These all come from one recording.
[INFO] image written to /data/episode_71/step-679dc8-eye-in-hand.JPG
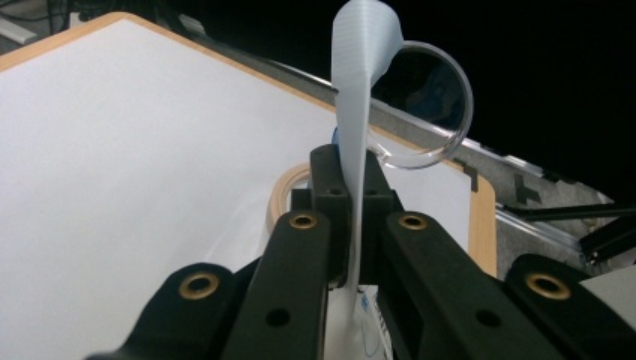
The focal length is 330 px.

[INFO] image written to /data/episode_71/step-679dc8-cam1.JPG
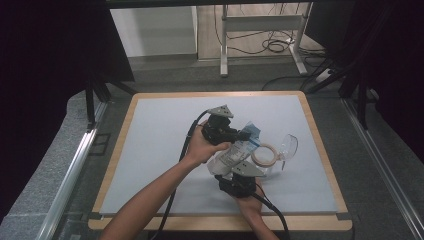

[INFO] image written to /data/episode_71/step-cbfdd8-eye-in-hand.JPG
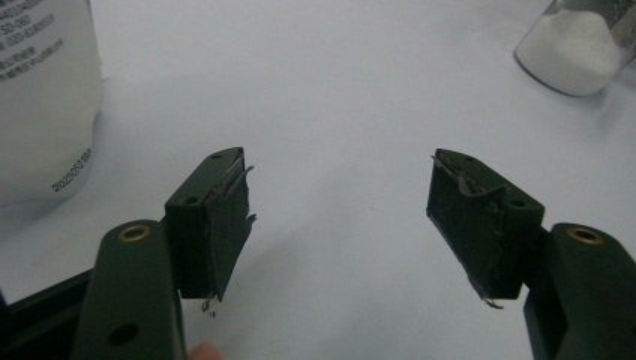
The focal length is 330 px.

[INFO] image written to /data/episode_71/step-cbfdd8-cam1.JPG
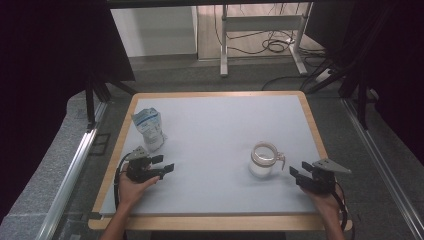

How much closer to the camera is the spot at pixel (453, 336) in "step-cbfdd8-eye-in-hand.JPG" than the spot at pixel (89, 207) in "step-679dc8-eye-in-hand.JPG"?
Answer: 5 inches
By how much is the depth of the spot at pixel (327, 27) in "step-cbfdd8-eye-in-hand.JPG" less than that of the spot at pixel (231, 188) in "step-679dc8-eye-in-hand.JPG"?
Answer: 2 inches
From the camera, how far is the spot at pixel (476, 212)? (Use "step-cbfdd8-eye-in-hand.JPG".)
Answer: 3 inches
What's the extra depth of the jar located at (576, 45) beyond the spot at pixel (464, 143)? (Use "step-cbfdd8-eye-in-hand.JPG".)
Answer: 2 inches
